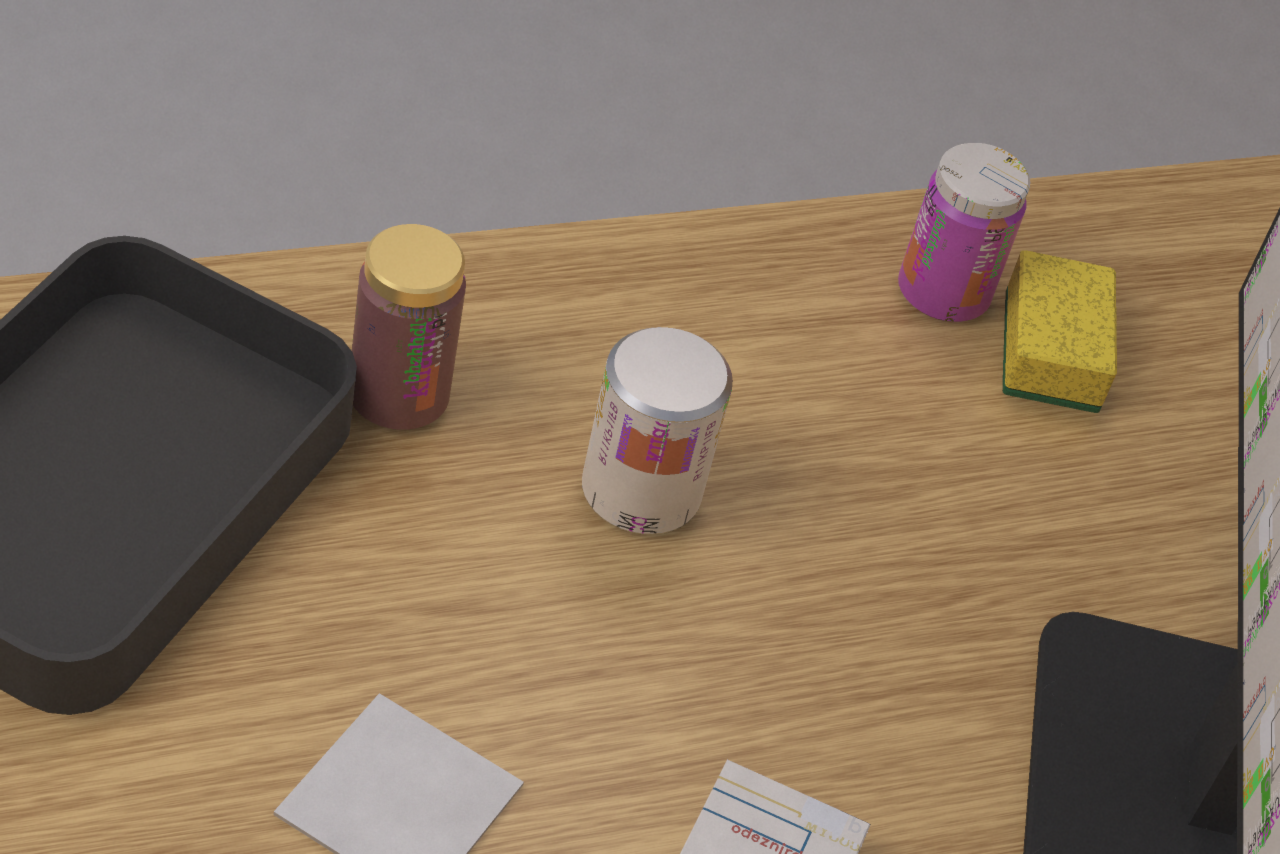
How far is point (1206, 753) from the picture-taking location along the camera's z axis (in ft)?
4.46

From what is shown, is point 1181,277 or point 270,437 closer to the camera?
point 270,437

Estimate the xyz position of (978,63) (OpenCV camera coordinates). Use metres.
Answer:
(0.399, -0.429, 2.863)

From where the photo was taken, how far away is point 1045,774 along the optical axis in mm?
1372

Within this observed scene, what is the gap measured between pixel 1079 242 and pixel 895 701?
1.444 ft

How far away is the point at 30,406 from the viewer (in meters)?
1.44

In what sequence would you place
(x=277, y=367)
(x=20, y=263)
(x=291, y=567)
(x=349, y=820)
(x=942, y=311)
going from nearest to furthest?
(x=349, y=820) < (x=291, y=567) < (x=277, y=367) < (x=942, y=311) < (x=20, y=263)

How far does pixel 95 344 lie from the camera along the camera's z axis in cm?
148.4

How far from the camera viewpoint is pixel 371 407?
146.4cm

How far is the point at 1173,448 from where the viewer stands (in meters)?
1.57

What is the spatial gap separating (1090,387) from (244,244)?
1.15 m

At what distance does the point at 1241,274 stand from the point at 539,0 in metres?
1.29

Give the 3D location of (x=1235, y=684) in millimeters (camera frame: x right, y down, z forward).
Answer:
(327, 142, 1335)

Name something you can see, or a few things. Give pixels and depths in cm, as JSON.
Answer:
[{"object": "tray", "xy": [144, 457], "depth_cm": 143.1}, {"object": "jar", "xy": [407, 326], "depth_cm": 140.6}]

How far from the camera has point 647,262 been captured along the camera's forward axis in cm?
161.3

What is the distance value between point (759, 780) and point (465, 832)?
161 millimetres

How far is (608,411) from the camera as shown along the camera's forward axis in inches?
55.07

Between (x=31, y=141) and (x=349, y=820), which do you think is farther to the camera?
(x=31, y=141)
